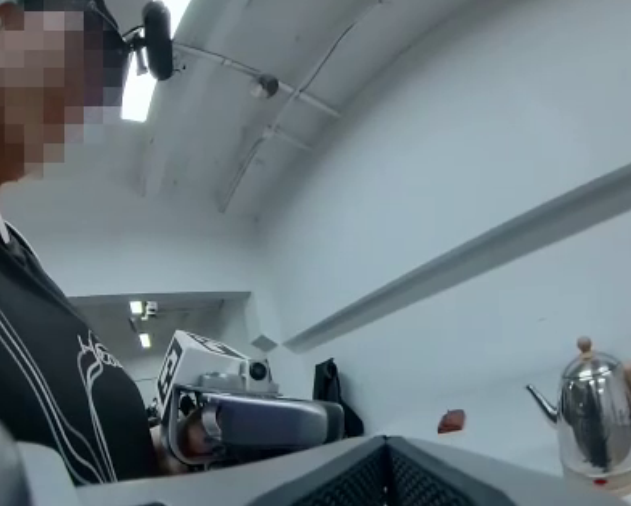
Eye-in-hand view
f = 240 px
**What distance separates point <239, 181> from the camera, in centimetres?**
259.4 centimetres, roughly.

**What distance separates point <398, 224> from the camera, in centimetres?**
140.3 centimetres, roughly.

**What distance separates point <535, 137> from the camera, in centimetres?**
82.3 centimetres, roughly.

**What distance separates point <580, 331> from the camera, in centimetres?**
62.0 centimetres, roughly.

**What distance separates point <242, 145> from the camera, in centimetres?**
247.2 centimetres, roughly.

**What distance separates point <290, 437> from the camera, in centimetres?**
12.5 centimetres, roughly.

